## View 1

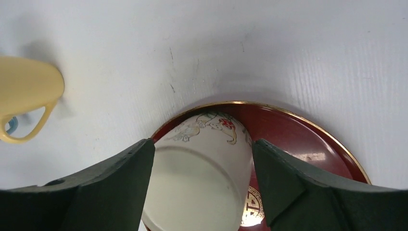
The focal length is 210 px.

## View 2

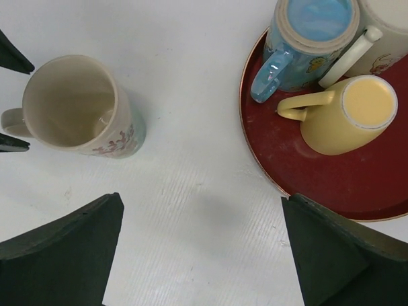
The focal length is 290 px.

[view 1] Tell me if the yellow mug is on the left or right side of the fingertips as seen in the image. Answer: left
